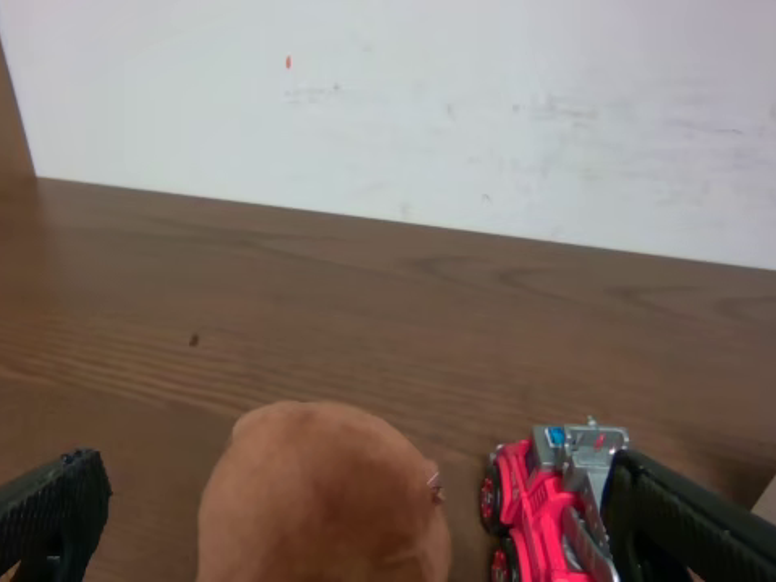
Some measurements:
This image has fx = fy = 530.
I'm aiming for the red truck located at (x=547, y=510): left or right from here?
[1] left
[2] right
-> 2
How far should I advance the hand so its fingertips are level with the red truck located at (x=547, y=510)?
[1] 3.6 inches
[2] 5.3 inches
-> 1
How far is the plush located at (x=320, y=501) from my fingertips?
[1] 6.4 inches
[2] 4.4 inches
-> 2
